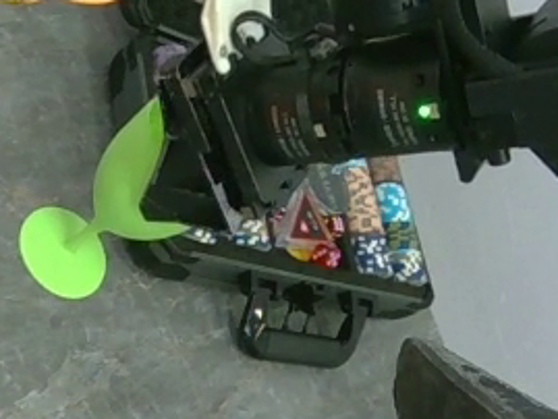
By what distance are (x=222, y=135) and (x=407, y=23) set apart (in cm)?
11.0

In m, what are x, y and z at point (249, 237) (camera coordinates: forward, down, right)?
(0.716, 0.023, -0.026)

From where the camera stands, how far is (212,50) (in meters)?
0.446

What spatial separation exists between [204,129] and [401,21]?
4.56 inches

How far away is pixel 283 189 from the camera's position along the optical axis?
0.491 meters

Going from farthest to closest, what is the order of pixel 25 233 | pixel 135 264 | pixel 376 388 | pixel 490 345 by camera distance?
pixel 490 345 → pixel 376 388 → pixel 135 264 → pixel 25 233

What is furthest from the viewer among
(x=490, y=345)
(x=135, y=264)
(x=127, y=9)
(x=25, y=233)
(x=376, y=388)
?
(x=490, y=345)

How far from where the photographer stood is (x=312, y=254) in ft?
2.577

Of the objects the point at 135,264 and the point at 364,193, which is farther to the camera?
the point at 364,193

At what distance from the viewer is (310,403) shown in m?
0.775

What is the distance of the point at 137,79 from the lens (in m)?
0.734

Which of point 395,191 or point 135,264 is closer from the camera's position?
point 135,264

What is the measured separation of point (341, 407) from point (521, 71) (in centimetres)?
48.2

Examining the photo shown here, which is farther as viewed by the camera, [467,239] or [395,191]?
[467,239]

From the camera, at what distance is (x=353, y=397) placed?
821 millimetres

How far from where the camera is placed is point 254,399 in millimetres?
730

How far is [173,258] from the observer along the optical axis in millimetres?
679

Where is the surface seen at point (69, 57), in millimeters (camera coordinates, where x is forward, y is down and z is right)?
(755, -130, -181)

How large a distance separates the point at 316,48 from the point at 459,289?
593mm

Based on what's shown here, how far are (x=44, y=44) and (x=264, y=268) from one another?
0.263 meters

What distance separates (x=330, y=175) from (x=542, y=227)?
239 mm

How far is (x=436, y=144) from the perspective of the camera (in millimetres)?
421

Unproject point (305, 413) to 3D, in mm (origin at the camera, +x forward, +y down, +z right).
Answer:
(766, 174, 20)
